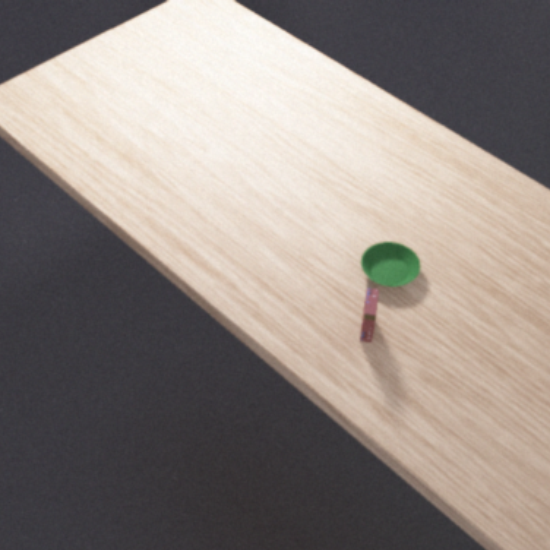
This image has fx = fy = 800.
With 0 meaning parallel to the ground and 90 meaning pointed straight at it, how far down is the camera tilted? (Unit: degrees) 49
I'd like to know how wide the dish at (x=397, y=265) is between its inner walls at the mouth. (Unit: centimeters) 8.3
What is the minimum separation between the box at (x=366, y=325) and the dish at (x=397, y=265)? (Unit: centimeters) 4.6
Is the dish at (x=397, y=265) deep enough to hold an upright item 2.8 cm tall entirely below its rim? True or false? false
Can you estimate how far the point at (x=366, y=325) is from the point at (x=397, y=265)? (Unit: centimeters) 15.7
